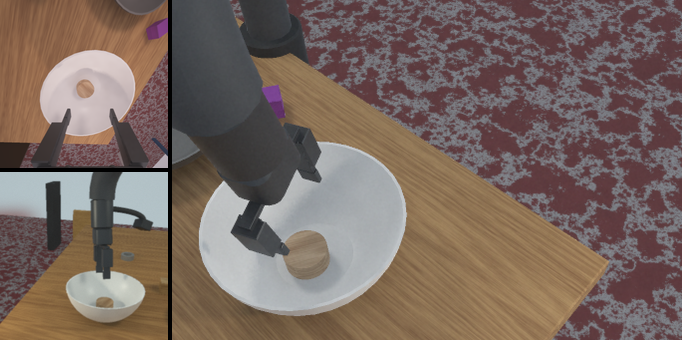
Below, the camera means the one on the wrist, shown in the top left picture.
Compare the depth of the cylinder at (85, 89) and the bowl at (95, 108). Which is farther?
The bowl is the more distant one.
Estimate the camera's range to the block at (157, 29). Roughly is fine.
I'd estimate 17 centimetres.
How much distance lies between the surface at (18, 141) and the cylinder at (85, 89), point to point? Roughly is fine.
About 26 centimetres, straight-line.
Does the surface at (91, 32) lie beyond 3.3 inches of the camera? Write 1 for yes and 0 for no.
1
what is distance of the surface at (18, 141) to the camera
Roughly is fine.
Estimated at 26 centimetres.
